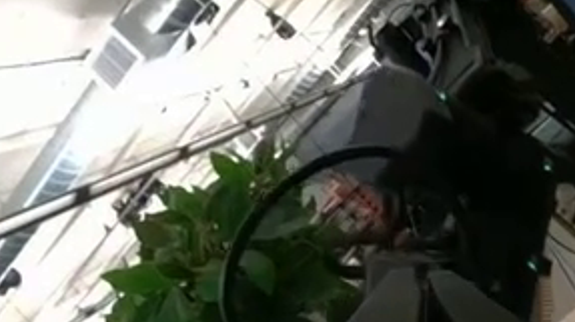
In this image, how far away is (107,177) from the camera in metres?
4.388

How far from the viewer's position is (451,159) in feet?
1.151

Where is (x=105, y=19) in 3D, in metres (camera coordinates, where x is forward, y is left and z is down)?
(4.053, 1.070, -0.845)

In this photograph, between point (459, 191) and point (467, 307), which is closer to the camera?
point (467, 307)

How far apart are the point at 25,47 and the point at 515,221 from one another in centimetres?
369.4

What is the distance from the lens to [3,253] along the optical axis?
172.48 inches

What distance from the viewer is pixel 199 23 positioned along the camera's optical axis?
176.32 inches

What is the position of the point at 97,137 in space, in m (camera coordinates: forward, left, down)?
(4.258, 1.180, -0.147)

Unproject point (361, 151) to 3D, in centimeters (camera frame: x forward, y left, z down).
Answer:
(32.9, -3.8, -0.5)

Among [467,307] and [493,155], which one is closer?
[467,307]

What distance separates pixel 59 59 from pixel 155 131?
28.90 inches

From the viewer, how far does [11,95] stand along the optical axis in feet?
12.806

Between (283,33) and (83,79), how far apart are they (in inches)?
52.77

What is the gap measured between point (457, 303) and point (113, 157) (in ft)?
14.514

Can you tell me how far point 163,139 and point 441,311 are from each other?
445.1 centimetres

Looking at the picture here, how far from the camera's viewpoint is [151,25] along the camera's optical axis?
13.669 ft

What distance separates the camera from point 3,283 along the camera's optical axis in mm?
4423

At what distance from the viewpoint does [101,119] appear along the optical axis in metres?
4.239

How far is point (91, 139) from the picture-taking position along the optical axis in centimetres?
425.8

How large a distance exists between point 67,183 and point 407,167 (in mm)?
4214
